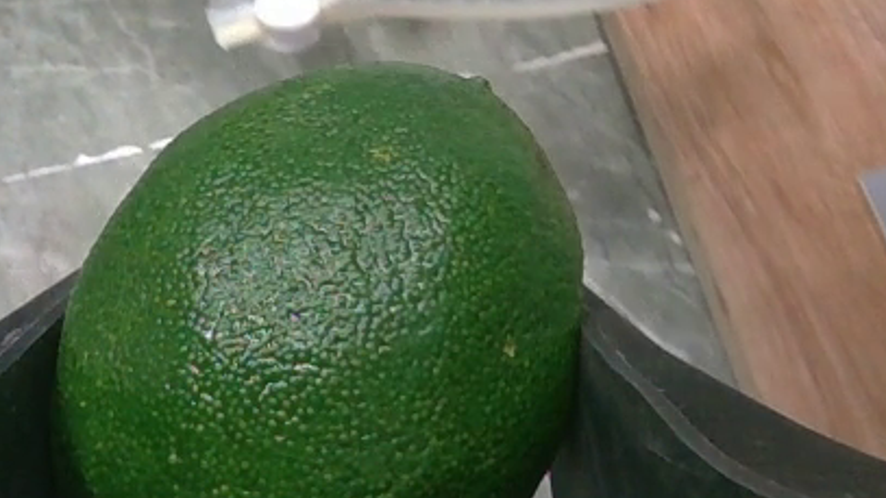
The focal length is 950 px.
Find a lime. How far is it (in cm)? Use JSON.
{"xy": [325, 357], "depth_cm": 9.7}
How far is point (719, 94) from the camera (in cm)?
34.3
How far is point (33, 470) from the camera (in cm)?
10.7
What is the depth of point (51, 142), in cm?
33.3
